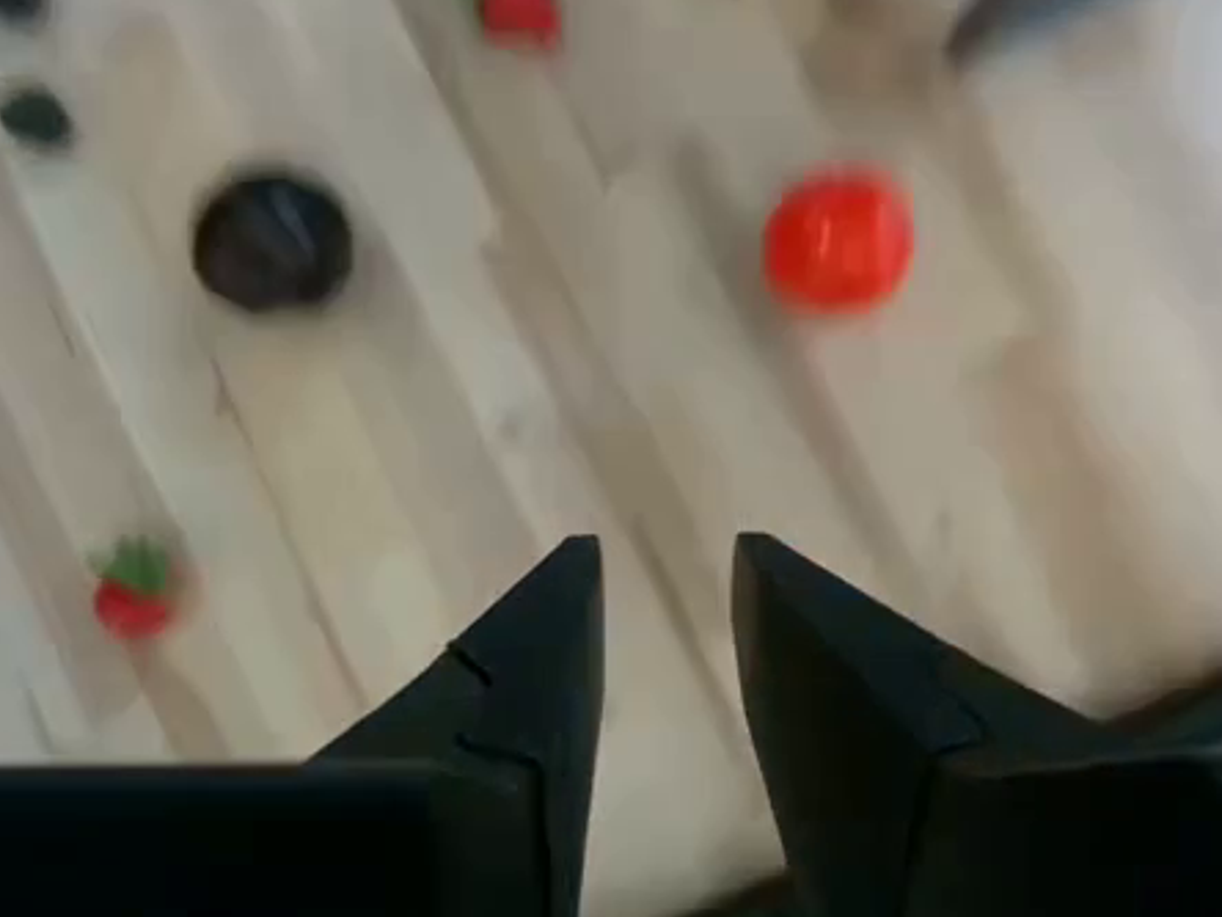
Turn the picture a quarter turn clockwise: would the small round orange fruit seen at (840,218) be below or above the small strawberry seen at (130,601)? Below
Suppose the small strawberry seen at (130,601) leans over sideways onto the small round orange fruit seen at (840,218). Which side of the small strawberry seen at (130,601) should be propped, right or left, camera's view? Right
